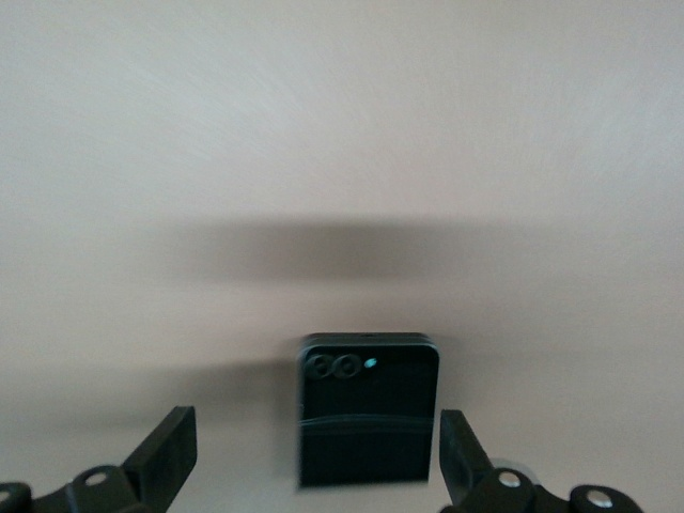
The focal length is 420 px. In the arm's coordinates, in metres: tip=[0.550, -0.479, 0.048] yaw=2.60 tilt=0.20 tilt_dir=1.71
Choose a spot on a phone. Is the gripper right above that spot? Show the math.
Phone: at (367, 384)
Spot straight below the gripper: (313, 369)
Error right in the image ≈ 0.026 m
Error up in the image ≈ -0.011 m
Image right, in the arm's axes = (cos(yaw), sin(yaw)) = (cos(2.60), sin(2.60)) = (-0.857, 0.516)
Image up, in the arm's axes = (-sin(yaw), cos(yaw)) = (-0.516, -0.857)
Move = error right * image right + error up * image up = 0.026 * (-0.857, 0.516) + (-0.011) * (-0.516, -0.857) = (-0.017, 0.023) m
Target = tip + move = (0.550, -0.479) + (-0.017, 0.023) = (0.533, -0.456) m
Distance to move = sqrt((-0.017)^2 + 0.023^2) = 0.029 m
Lined up (within 0.02 m)? 0.029 >= 0.02, so no
